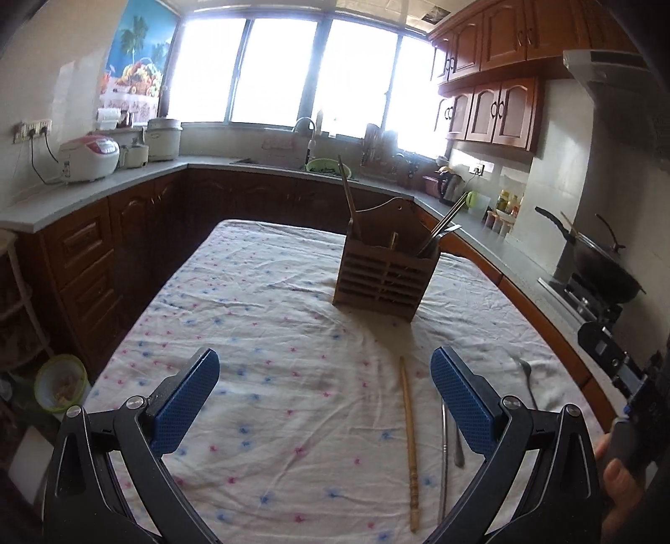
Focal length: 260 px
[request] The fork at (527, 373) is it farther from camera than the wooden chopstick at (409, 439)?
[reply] yep
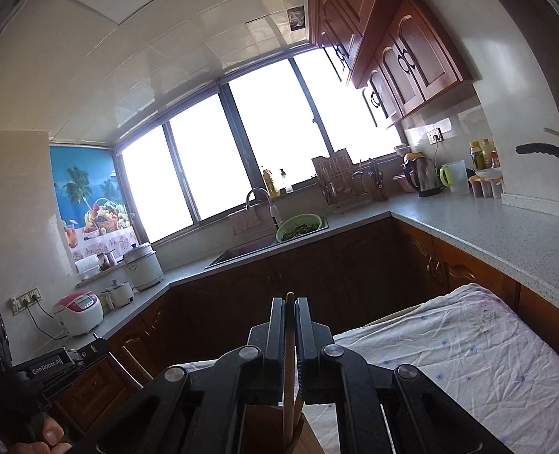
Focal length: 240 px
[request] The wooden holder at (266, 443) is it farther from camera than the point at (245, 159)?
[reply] nope
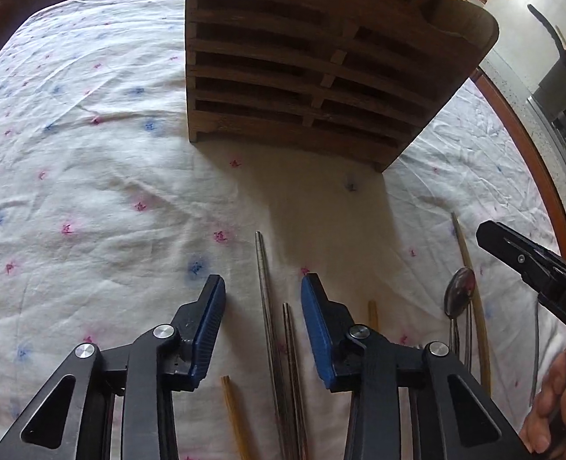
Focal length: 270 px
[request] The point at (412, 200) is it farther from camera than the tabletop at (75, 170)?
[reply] yep
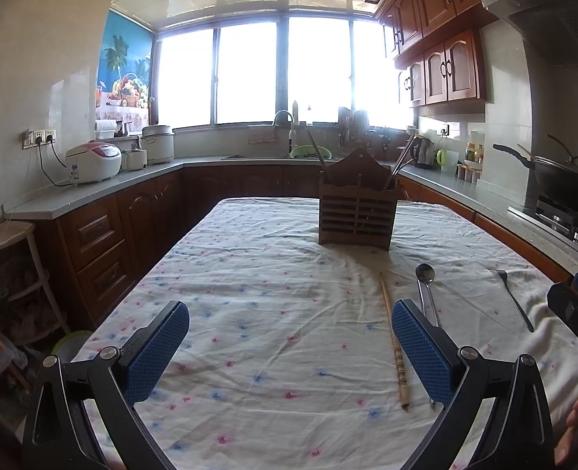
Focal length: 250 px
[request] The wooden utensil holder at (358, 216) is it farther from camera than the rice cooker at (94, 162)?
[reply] nope
